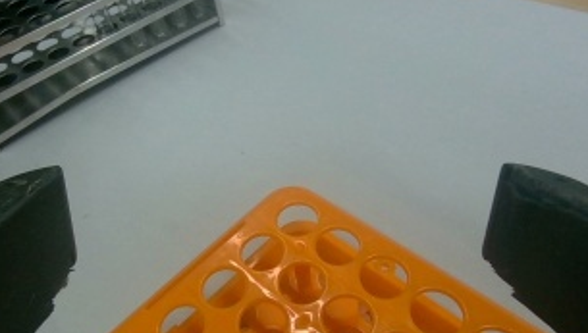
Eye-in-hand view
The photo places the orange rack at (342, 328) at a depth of 15 cm.
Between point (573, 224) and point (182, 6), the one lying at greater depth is point (182, 6).
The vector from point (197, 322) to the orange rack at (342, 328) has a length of 6 cm.
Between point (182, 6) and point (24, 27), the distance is 14 cm.
